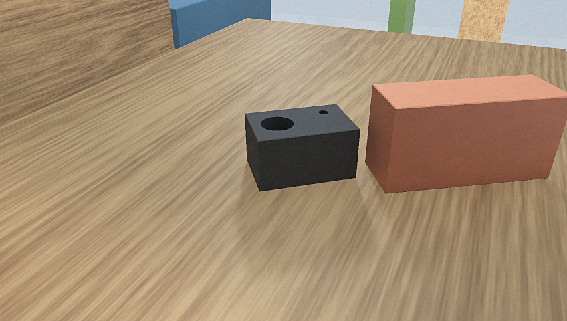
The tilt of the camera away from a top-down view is 61 deg.
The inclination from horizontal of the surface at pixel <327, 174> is 90 deg.
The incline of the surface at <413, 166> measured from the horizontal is 90 deg.
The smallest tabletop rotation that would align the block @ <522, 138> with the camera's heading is 81 deg.
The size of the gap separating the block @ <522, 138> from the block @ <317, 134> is 0.6 inches.
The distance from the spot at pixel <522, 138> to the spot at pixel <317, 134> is 6.3 inches.
